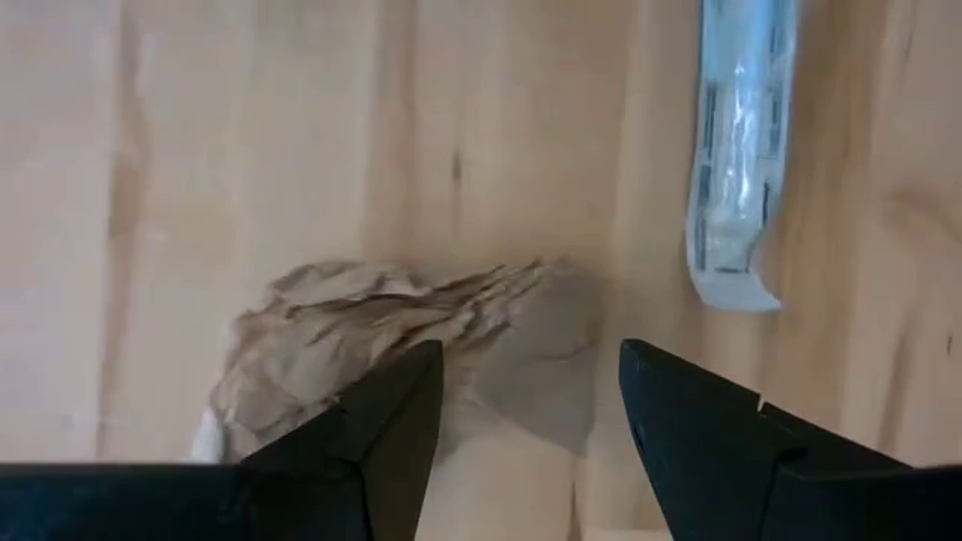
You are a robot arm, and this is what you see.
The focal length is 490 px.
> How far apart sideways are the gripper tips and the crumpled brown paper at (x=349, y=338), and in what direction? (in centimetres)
left 5.3 cm
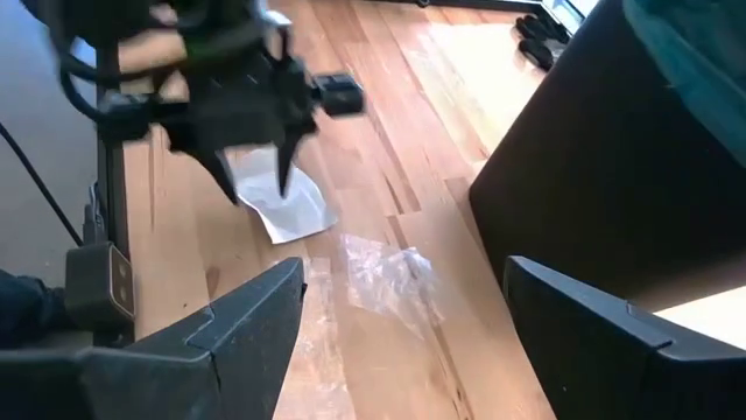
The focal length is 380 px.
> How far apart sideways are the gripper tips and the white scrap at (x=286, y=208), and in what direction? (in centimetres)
left 9.4 cm
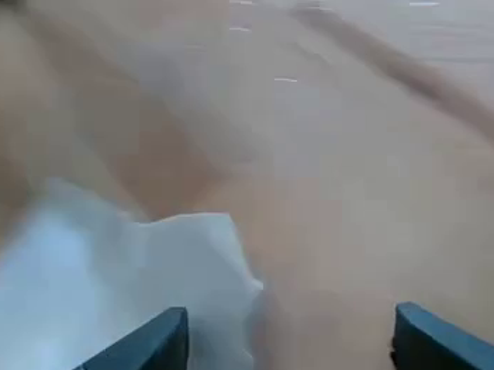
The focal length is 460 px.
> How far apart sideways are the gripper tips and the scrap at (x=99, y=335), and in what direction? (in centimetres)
left 5.3 cm
